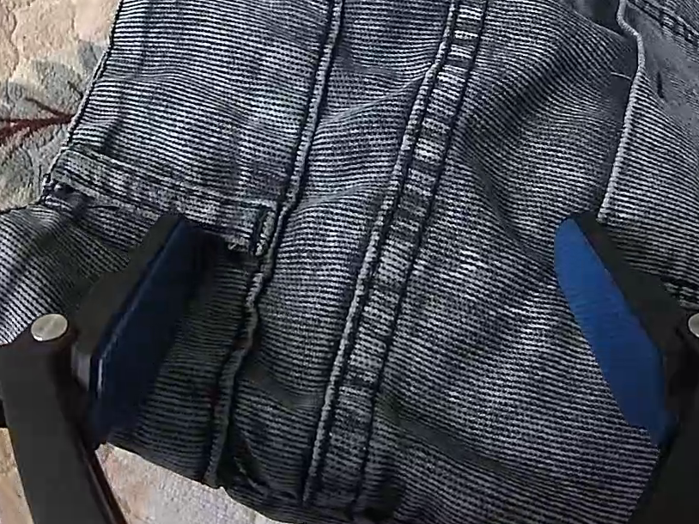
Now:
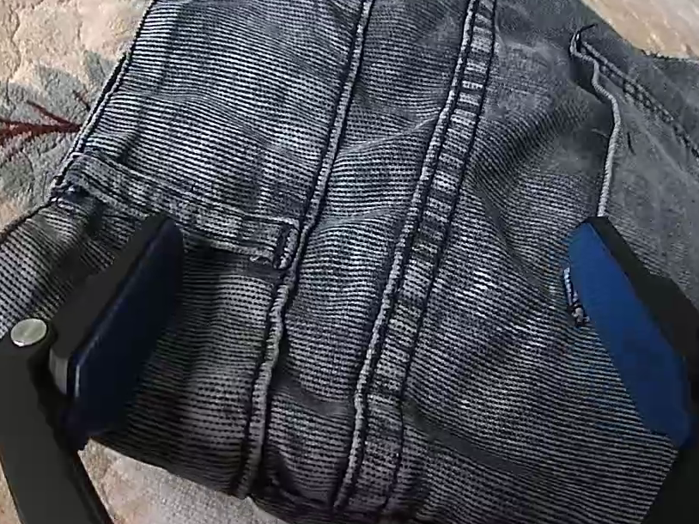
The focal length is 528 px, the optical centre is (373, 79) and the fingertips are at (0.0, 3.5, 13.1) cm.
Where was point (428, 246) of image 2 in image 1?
[409, 223]
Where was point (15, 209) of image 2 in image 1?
[17, 205]
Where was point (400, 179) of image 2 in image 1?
[381, 149]
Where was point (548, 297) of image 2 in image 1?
[548, 275]
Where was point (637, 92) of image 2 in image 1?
[677, 24]
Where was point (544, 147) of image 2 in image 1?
[552, 99]
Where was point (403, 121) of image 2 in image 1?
[389, 82]
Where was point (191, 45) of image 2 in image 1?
[167, 22]
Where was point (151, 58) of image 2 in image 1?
[130, 40]
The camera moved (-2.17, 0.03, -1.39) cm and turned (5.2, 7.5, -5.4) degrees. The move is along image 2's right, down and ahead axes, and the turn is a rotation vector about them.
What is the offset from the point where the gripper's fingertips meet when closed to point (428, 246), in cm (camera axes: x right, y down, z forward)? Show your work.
Match in image 1: (409, 223)
Lens distortion: small
Without the rotation = (409, 223) rotated by (-5.2, -7.5, 5.4) degrees = (323, 276)
Shift in x = 323 - 428 = -105 px
Pixels from centre = 323 - 373 = -50 px
Depth = (focal length * move right - pixels from centre * move ahead) / shift = (528 * (-2.17) - (-50) * (-1.39)) / (-105) = (-1145.76 - 69.5) / (-105) = -1215.26 / (-105) = 11.6 cm
Right of the camera: about 1.3 cm
Down from the camera: about 3.8 cm
From the fingertips = (right, down, depth) - fingertips = (1.3, 3.8, 11.6) - (0.0, 3.5, 13.1) = (1.3, 0.3, -1.5) cm
Between the fingers? yes
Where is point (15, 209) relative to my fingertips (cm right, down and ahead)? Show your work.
Match in image 1: (17, 205)
Lens distortion: too large to triangulate
Depth by eye: about 12.4 cm
Right of the camera: about -10.4 cm
Down from the camera: about 3.8 cm
From the fingertips = (right, down, depth) - fingertips = (-10.4, 3.8, 12.4) - (0.0, 3.5, 13.1) = (-10.4, 0.3, -0.7) cm
Between the fingers? no
